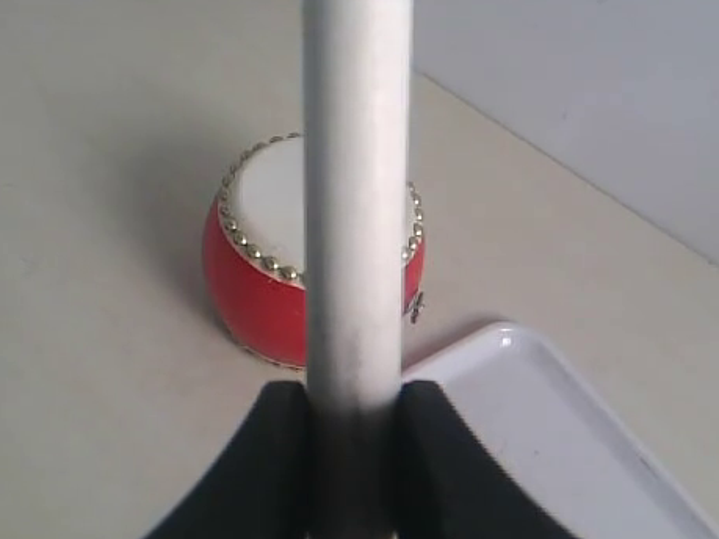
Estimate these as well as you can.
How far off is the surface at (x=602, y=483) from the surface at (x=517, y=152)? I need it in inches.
11.4 inches
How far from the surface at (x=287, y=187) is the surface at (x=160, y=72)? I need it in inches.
10.8 inches
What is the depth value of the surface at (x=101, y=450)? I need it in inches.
17.8 inches
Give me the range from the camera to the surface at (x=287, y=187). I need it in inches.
17.4 inches
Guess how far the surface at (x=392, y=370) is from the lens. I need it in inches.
4.2 inches
